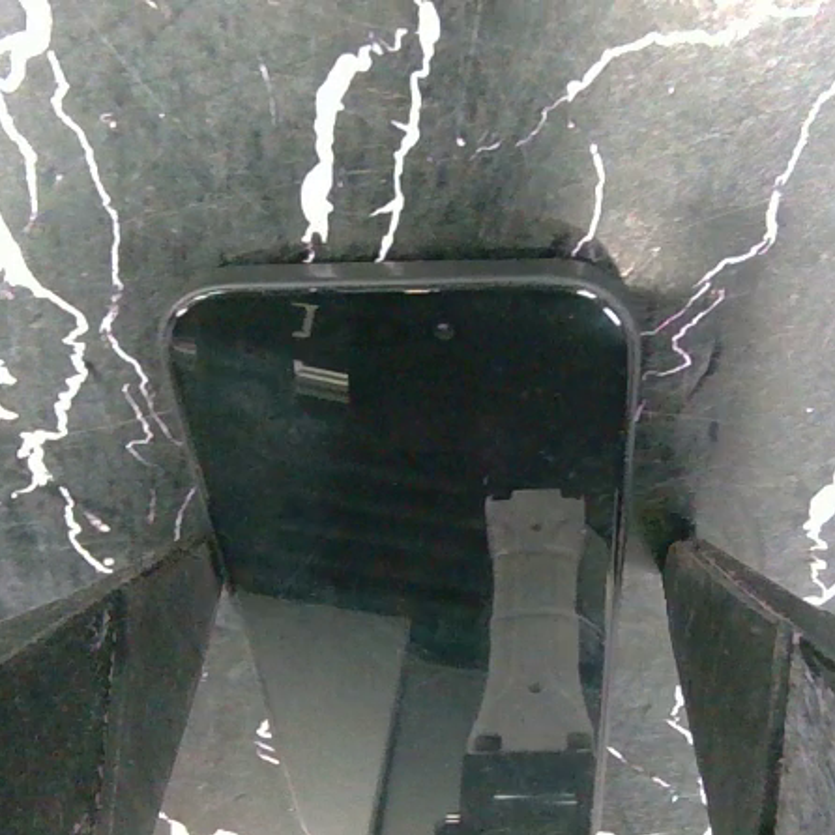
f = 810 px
Query: Sideways distance, fingertips to the black phone at pixel (405, 394)?
Result: 0.004 m to the left
Query: How much more must the gripper move forward for its fingers to be level with the black phone at pixel (405, 394)?
Result: Approx. 0.006 m
